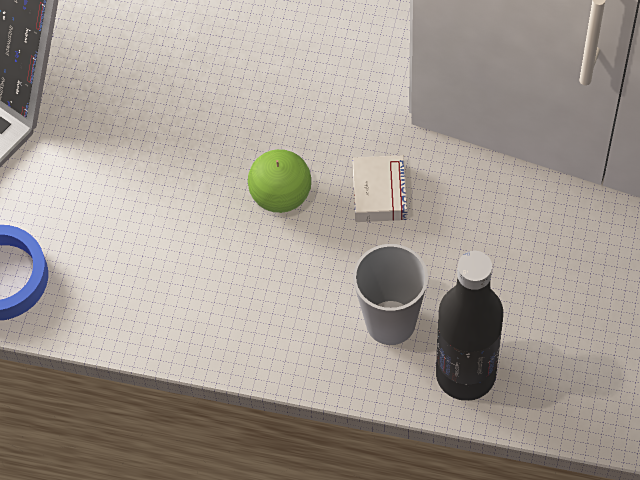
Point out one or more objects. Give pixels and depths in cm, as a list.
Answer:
- cup (390,288): 179.1 cm

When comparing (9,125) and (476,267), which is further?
(9,125)

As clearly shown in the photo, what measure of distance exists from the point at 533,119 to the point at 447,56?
0.114 m

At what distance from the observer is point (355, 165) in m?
1.867

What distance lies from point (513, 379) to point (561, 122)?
0.861 feet

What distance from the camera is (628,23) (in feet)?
5.291

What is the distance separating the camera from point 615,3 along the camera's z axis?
1.595 m

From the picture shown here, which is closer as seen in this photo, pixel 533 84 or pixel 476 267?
pixel 476 267

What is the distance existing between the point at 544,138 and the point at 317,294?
28.3 centimetres

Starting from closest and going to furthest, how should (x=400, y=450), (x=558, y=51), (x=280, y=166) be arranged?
1. (x=558, y=51)
2. (x=280, y=166)
3. (x=400, y=450)

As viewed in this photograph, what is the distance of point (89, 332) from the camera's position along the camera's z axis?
1810mm

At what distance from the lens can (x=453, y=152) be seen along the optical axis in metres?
1.895

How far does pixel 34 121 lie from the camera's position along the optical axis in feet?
6.268

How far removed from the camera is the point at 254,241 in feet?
6.079

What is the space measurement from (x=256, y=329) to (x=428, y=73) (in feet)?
1.026

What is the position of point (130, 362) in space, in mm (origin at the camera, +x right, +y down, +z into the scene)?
(-190, 123, 1793)

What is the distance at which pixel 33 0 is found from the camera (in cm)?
182.4

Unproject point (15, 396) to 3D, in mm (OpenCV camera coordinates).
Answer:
(-450, 231, 2639)
